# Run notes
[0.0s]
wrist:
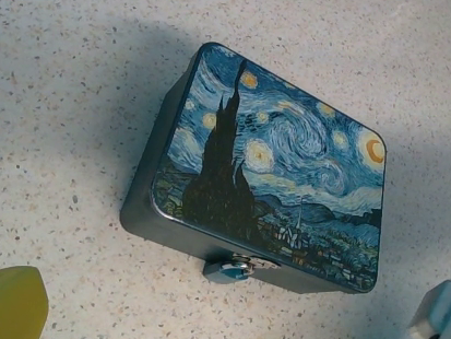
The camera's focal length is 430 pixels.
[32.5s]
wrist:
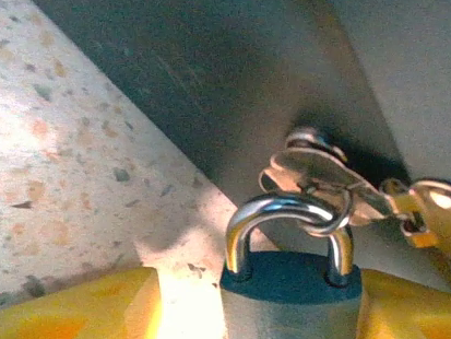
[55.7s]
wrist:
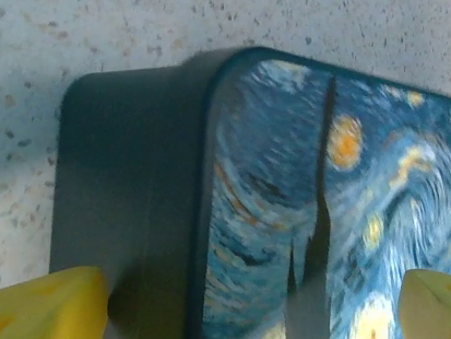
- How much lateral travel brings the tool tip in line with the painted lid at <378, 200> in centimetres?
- 3.2 cm to the right
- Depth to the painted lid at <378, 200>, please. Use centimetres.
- 10.8 cm
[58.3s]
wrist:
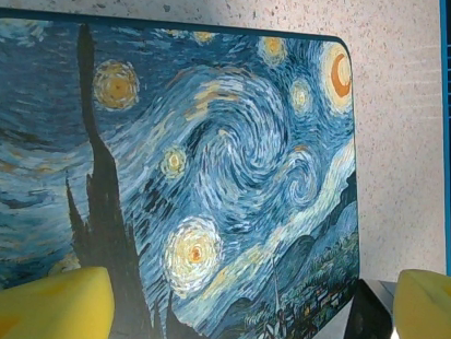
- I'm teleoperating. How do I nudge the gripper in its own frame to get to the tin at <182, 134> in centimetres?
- 2.0 cm to the left / 1.8 cm up / 3.9 cm forward
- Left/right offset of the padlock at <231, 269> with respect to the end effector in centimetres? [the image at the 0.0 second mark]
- 1.5 cm to the left
